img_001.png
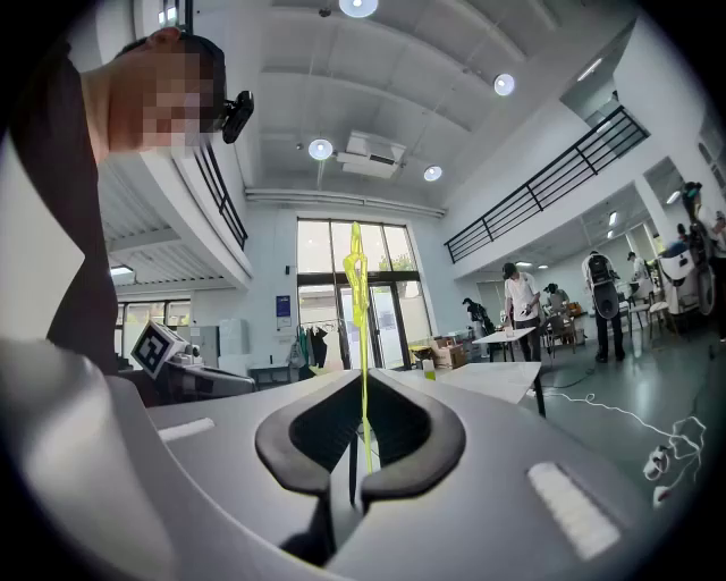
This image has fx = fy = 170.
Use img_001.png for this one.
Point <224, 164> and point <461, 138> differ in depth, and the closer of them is point <224, 164>.
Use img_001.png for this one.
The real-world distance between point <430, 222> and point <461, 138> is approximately 290 cm.
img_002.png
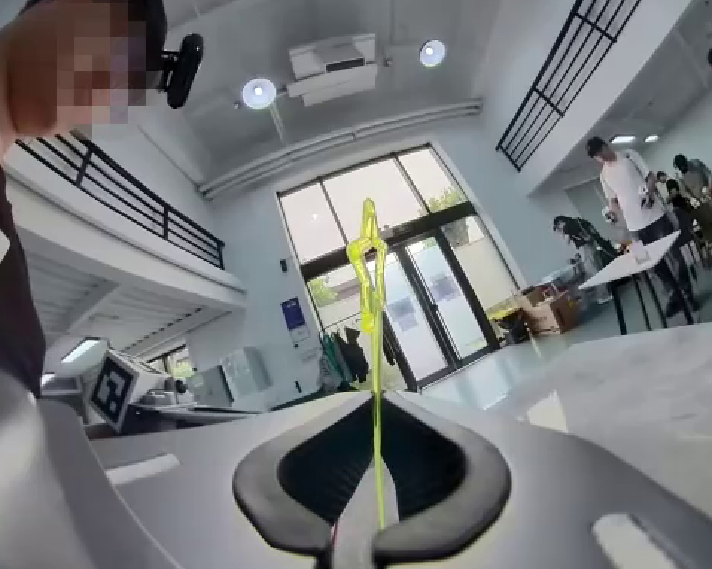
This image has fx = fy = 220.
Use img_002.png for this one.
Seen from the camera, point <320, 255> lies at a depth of 392 cm.
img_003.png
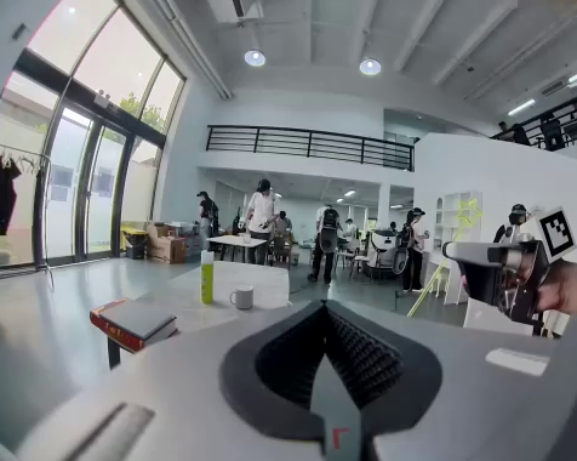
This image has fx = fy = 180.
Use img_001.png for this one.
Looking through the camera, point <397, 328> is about 434 cm away.
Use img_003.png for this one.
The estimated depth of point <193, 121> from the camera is 422 cm.
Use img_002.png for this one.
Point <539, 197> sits 353 cm from the camera.
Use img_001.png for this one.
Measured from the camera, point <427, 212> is 533 cm away.
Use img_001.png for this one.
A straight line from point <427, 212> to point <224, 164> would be 564 cm long.
